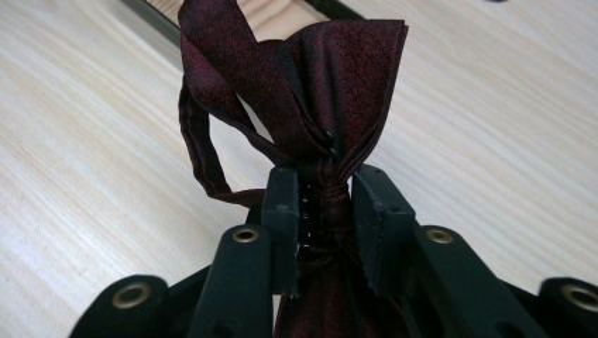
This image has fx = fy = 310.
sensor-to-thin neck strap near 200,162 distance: 138 mm
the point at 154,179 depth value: 200 mm
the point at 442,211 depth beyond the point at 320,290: 117 mm
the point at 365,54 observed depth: 93 mm
